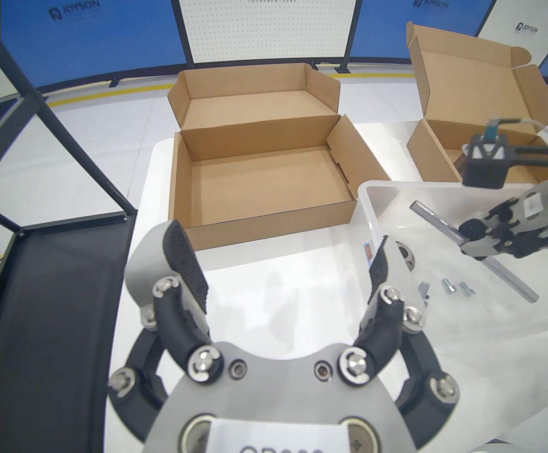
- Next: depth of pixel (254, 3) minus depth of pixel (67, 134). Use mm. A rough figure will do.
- 1076 mm.
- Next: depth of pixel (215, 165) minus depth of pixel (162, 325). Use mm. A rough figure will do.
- 340 mm.
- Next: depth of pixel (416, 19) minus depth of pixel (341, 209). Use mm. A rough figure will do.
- 1346 mm.
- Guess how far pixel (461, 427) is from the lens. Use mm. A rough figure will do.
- 201 mm.
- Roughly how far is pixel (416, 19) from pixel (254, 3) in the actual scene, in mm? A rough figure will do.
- 1499 mm.
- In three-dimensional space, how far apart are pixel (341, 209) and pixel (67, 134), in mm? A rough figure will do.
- 501 mm.
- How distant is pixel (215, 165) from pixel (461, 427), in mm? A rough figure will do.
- 532 mm.
